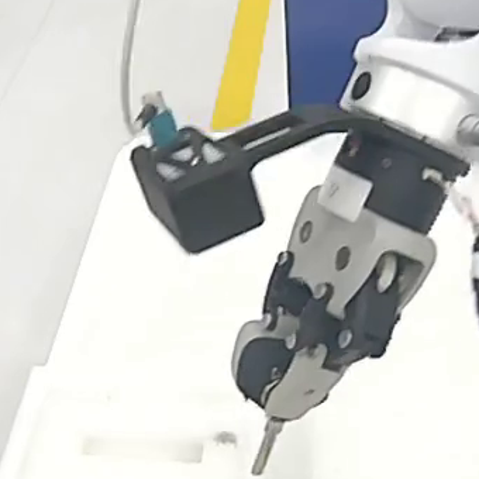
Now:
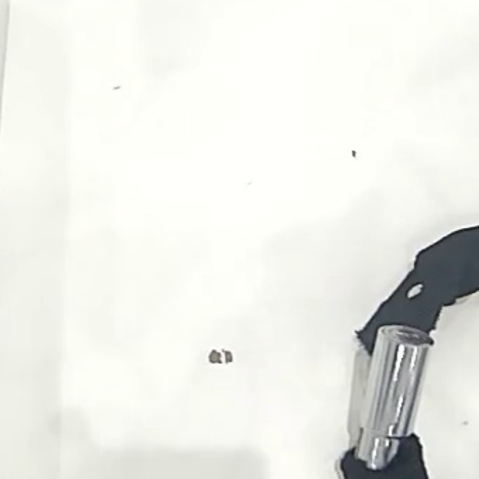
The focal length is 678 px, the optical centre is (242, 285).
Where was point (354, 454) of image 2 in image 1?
out of view
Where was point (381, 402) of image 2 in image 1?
out of view
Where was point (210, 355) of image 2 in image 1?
out of view
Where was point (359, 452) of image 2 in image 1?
out of view
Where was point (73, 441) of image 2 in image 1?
out of view
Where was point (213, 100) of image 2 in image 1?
out of view
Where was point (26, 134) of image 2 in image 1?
out of view
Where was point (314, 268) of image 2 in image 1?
out of view
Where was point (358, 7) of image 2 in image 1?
out of view
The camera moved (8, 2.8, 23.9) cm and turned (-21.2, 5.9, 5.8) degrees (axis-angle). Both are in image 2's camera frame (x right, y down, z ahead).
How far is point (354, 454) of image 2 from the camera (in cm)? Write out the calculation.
In image 1: out of view, so can't triangulate
Depth by eye ~ 23.8 cm
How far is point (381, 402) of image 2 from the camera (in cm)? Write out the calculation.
In image 1: out of view, so can't triangulate
Depth by eye ~ 22.8 cm
